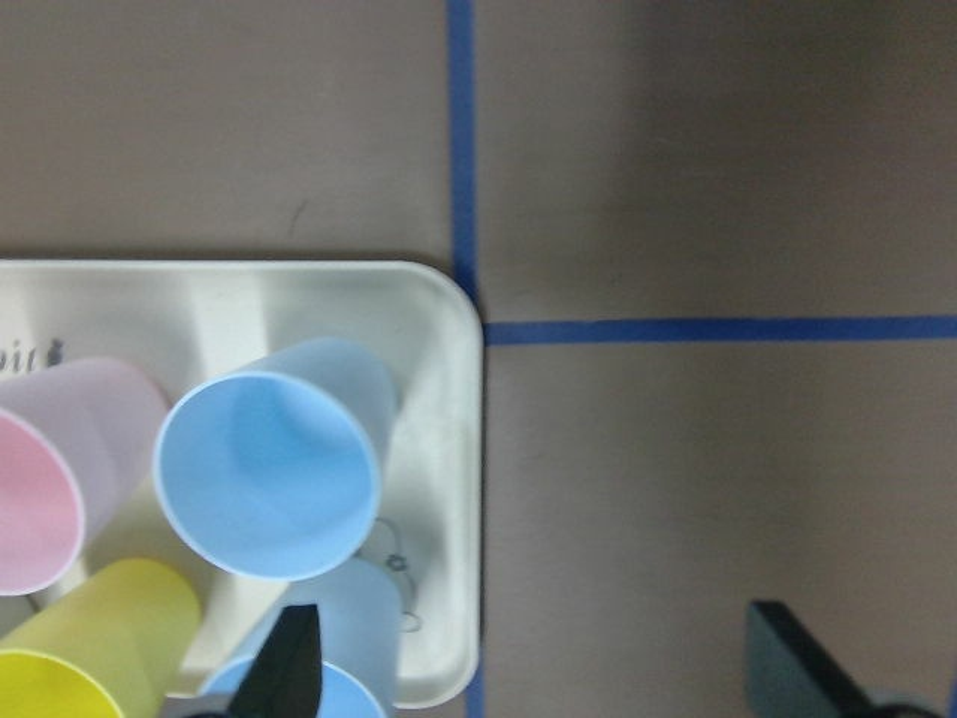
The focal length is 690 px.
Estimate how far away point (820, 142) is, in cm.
26.5
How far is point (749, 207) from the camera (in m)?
0.274
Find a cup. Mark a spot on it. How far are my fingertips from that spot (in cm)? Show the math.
Where the fingertips would meet: pixel (535, 610), depth ≈ 16.0 cm
Cup: pixel (271, 452), depth ≈ 28.7 cm
Ahead = object depth - fingertip depth = 28.7 - 16.0 = 12.7 cm
Right of the fingertips ≈ -10.0 cm
Down from the fingertips ≈ -1.9 cm
Straight-line distance = sqrt(ahead^2 + right^2 + down^2) = sqrt(12.7^2 + (-10.0)^2 + (-1.9)^2) = 16.3 cm
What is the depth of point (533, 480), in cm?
31.6
